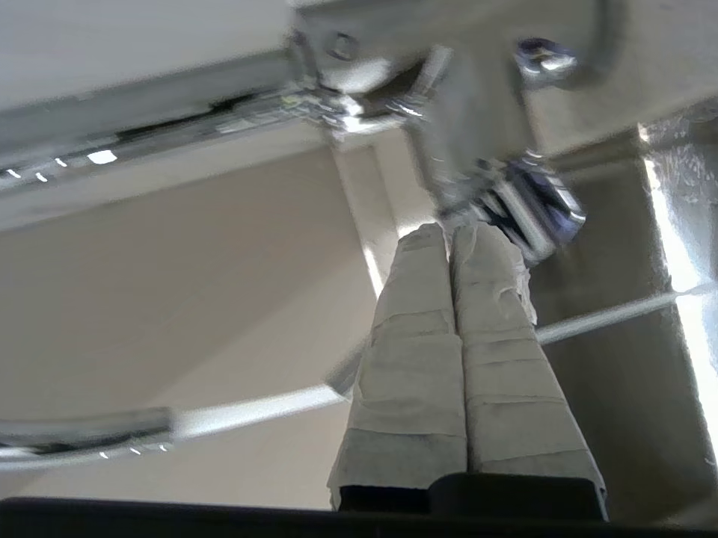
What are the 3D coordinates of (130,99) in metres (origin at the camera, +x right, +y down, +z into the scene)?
(-0.069, -0.052, 0.152)

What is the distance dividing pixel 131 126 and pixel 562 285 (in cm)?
41.9

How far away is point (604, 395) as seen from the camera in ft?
1.506

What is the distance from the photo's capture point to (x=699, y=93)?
138 millimetres

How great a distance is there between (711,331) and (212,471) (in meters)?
0.545

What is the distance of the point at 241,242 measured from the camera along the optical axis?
575mm

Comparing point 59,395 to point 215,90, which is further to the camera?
point 59,395

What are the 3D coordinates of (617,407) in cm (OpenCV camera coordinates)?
(25.7, 13.8, 45.9)

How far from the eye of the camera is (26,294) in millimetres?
550

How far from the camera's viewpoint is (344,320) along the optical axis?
59.0 cm

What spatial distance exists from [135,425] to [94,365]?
339 mm

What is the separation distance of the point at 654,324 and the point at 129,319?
22.15 inches

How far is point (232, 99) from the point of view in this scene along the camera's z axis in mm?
156

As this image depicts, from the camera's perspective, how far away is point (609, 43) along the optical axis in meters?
0.159

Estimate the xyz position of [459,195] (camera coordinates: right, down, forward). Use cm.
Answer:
(3.5, -2.6, 16.6)

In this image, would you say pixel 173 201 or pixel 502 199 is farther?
pixel 173 201

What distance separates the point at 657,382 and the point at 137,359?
55.9cm

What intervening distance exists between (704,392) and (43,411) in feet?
2.266

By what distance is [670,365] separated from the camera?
0.459m

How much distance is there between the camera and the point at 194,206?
1.870ft
